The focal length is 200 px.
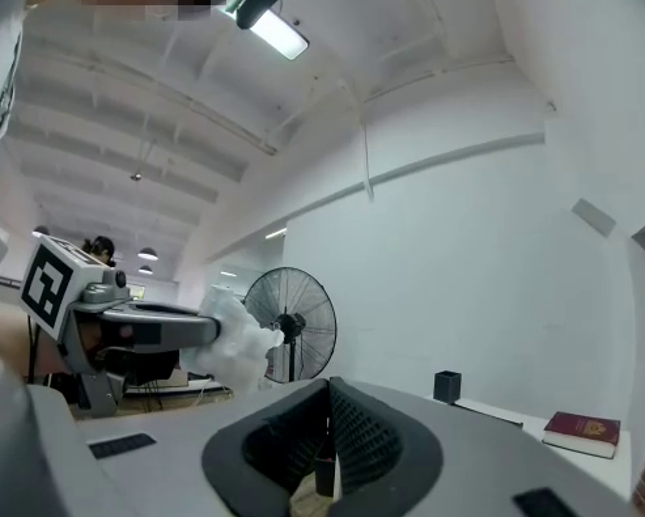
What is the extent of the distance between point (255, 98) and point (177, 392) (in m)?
4.064

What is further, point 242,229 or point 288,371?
point 242,229

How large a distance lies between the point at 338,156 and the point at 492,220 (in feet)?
5.327

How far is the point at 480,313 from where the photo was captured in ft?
2.966

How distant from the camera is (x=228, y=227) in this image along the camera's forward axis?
12.201 feet

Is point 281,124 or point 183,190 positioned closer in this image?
point 281,124

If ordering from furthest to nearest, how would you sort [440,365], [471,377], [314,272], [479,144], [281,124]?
[281,124]
[314,272]
[479,144]
[440,365]
[471,377]

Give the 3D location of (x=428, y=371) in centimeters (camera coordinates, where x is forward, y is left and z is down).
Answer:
(99.6, -64.6, 67.5)

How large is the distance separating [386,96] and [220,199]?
4.234 meters

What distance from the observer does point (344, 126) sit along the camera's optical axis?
2.127 meters

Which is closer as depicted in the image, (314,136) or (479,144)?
(479,144)

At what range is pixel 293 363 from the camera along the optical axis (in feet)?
4.724

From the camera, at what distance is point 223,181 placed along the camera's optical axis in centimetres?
396.2

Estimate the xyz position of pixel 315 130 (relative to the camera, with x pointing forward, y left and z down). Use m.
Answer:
(2.526, 0.095, -1.794)

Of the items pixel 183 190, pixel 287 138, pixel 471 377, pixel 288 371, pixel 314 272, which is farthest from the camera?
pixel 183 190

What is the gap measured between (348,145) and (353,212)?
0.819 metres

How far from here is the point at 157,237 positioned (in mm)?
5558

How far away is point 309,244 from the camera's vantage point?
2.065 m

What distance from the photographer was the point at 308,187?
7.367 feet

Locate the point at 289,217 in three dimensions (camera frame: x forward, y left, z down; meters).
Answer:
(2.425, 0.405, -0.507)

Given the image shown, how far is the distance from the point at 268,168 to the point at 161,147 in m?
1.973

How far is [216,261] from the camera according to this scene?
14.597 feet

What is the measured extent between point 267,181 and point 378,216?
218.6 cm
